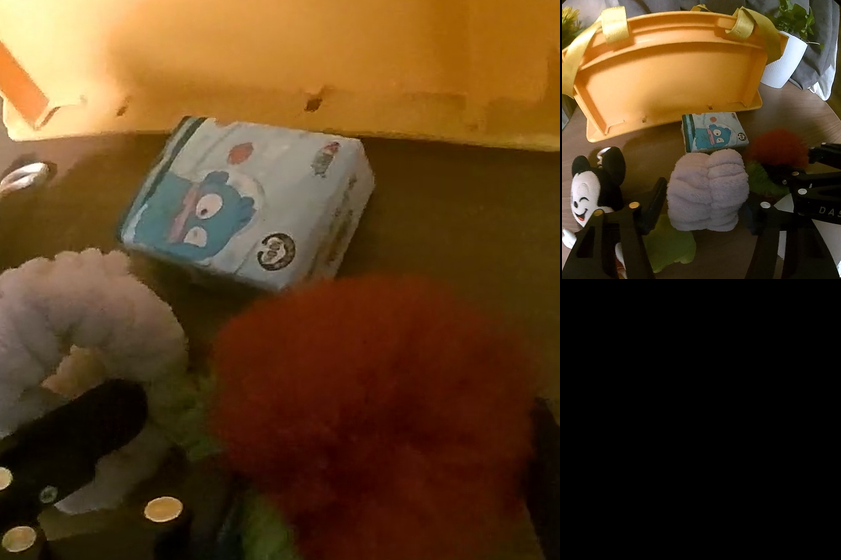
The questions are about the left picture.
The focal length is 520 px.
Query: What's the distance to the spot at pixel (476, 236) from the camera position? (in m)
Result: Close to 0.146m.
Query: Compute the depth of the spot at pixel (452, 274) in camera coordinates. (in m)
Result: That's 0.144m.
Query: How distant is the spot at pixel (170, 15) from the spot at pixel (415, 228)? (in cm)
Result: Around 11.0cm, point to point.
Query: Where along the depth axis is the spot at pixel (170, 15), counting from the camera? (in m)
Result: It's 0.159m away.
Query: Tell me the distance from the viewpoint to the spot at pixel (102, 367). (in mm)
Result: 133mm, roughly.
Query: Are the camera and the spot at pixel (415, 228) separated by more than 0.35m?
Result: nope
